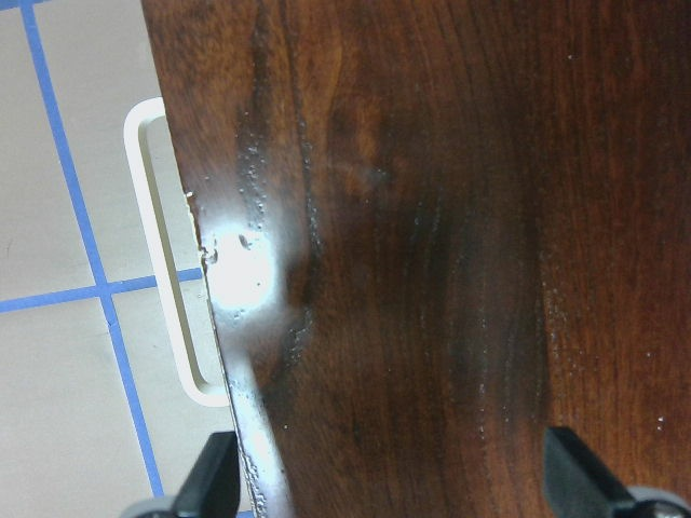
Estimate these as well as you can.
Of pixel [171, 174] and pixel [583, 163], the lower depth value goes to pixel [583, 163].
Of pixel [97, 228] and pixel [213, 165], the lower depth value goes to pixel [213, 165].
Of pixel [583, 414] and pixel [66, 288], the lower depth value goes to pixel [583, 414].
Measured in 3D, the distance from pixel [97, 228] to pixel [583, 414] is 39.2 cm.
Relative to the camera, pixel [675, 81] sits at a depth of 16.7 cm.
A straight line from pixel [66, 288] to pixel [583, 163] would be 42.3 cm long.
